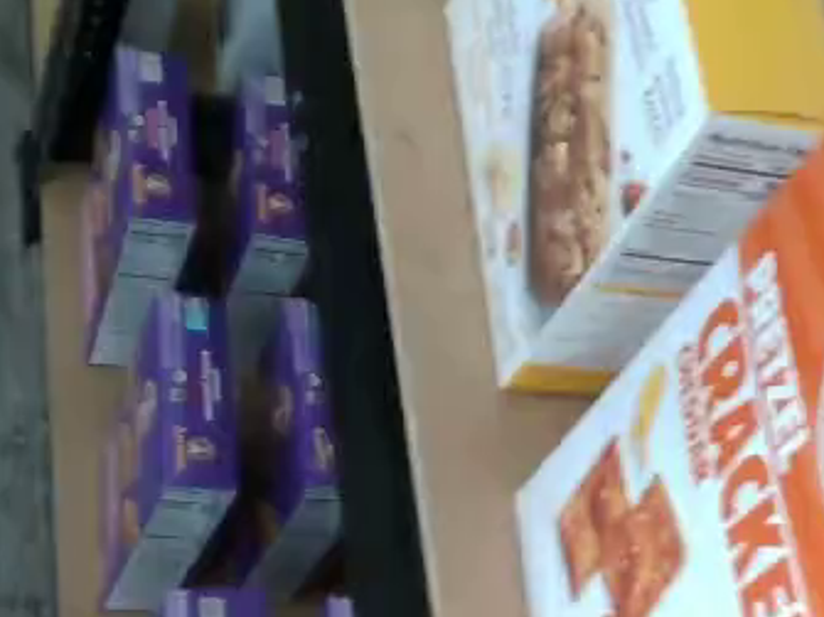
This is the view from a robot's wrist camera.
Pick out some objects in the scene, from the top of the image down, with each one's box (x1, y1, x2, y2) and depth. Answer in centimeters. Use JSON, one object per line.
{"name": "purple snack box", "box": [84, 47, 199, 366], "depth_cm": 96.1}
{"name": "purple snack box", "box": [229, 76, 307, 369], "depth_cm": 100.2}
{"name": "purple snack box", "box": [103, 293, 239, 610], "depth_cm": 88.7}
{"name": "purple snack box", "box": [251, 300, 342, 597], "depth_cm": 95.0}

